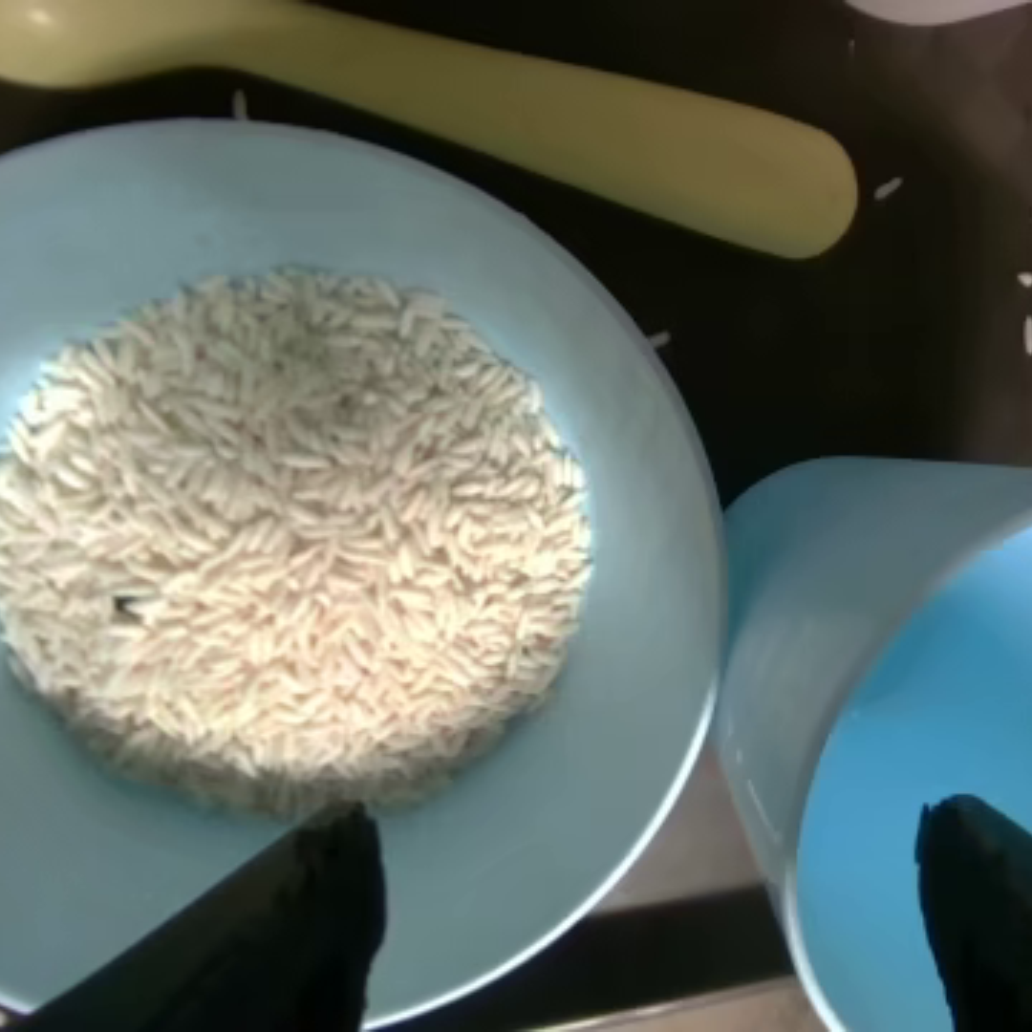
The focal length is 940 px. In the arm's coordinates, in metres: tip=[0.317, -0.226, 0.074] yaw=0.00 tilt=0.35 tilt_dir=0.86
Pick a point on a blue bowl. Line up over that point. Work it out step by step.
Blue bowl: pixel (15, 861)
Spot straight below the gripper: (544, 630)
Error right in the image ≈ -0.079 m
Error up in the image ≈ -0.023 m
Image right, in the arm's axes = (cos(yaw), sin(yaw)) = (cos(0.00), sin(0.00)) = (1.000, 0.000)
Image up, in the arm's axes = (-sin(yaw), cos(yaw)) = (0.000, 1.000)
Move = error right · image right + error up · image up = -0.079 · (1.000, 0.000) + (-0.023) · (0.000, 1.000) = (-0.079, -0.023) m
Goal = tip + move = (0.317, -0.226) + (-0.079, -0.023) = (0.238, -0.249) m
Length of the move = √((-0.079)² + (-0.023)²) = 0.082 m
Lined up already (within 0.02 m)? 0.082 ≥ 0.02, so no
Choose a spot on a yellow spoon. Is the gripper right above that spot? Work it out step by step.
Yellow spoon: pixel (709, 161)
Spot straight below the gripper: (544, 630)
Error right in the image ≈ 0.028 m
Error up in the image ≈ 0.080 m
Image right, in the arm's axes = (cos(yaw), sin(yaw)) = (cos(0.00), sin(0.00)) = (1.000, 0.000)
Image up, in the arm's axes = (-sin(yaw), cos(yaw)) = (0.000, 1.000)
Move = error right · image right + error up · image up = 0.028 · (1.000, 0.000) + 0.080 · (0.000, 1.000) = (0.028, 0.080) m
Goal = tip + move = (0.317, -0.226) + (0.028, 0.080) = (0.345, -0.146) m
Length of the move = √(0.028² + 0.080²) = 0.085 m
Lined up (within 0.02 m)? 0.085 ≥ 0.02, so no
